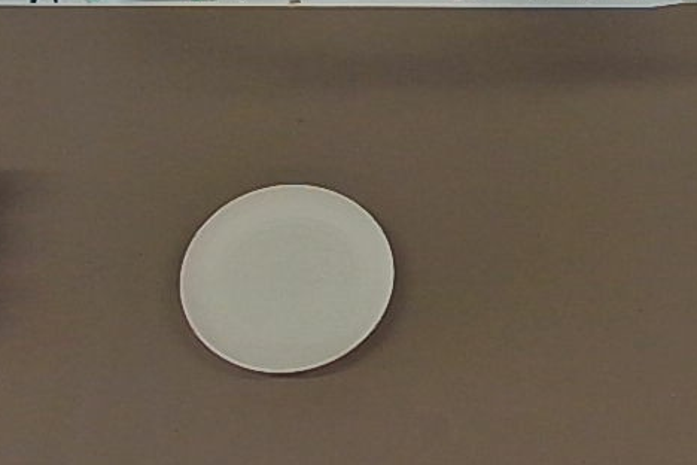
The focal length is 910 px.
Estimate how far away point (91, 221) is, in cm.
103.8
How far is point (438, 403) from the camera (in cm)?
92.0
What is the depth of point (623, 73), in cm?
118.5
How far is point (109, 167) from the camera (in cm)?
108.1
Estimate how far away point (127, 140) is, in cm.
110.5
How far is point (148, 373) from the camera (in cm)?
93.2
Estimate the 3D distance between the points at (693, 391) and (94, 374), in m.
0.611
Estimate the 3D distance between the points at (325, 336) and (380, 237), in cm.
12.6
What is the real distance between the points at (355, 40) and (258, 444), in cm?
55.0
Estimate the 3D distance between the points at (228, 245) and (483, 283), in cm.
28.4
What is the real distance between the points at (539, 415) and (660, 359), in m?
0.143
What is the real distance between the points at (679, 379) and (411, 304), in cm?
28.8
